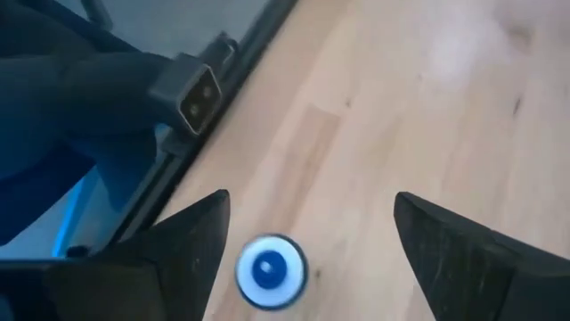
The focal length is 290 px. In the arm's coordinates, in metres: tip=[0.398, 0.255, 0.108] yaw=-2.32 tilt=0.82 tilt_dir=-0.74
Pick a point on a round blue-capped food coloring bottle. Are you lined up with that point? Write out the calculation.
Round blue-capped food coloring bottle: pixel (272, 271)
Going straight down, the gripper lands at: (301, 253)
Error right in the image ≈ -0.015 m
Error up in the image ≈ -0.021 m
Image right, in the arm's axes = (cos(yaw), sin(yaw)) = (cos(-2.32), sin(-2.32)) = (-0.681, -0.732)
Image up, in the arm's axes = (-sin(yaw), cos(yaw)) = (0.732, -0.681)
Move = error right × image right + error up × image up = -0.015 × (-0.681, -0.732) + (-0.021) × (0.732, -0.681) = (-0.005, 0.025) m
Goal = tip + move = (0.398, 0.255) + (-0.005, 0.025) = (0.393, 0.280) m
Length of the move = √((-0.005)² + 0.025²) = 0.025 m
Lined up (within 0.02 m)? 0.025 ≥ 0.02, so no
